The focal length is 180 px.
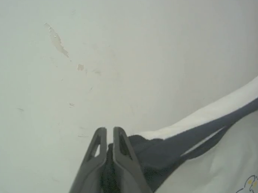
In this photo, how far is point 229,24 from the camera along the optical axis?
0.486m

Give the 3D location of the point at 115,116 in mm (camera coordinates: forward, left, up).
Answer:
(492, 38, -53)

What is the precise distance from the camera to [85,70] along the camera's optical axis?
43.7 centimetres

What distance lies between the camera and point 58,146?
0.464 metres

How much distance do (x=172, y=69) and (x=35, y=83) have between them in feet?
1.067

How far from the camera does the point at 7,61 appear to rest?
391mm

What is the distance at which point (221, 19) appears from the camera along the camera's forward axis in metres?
0.480

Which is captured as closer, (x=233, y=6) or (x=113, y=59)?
(x=113, y=59)

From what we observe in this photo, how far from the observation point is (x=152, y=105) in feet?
1.549

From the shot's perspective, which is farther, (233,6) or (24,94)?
(233,6)

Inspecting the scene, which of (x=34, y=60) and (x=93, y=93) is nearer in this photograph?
(x=34, y=60)

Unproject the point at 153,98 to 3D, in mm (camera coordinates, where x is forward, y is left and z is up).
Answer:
(462, -59, -6)

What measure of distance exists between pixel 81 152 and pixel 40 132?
121mm

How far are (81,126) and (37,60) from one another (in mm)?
192

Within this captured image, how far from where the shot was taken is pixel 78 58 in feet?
1.379

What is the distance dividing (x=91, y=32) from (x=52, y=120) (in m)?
0.233

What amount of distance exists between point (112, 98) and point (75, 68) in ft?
0.389

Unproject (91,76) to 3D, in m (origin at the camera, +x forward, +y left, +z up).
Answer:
(0.446, 0.091, 0.048)

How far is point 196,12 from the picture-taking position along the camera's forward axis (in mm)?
457

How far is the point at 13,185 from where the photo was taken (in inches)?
17.23

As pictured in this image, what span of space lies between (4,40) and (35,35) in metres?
0.067
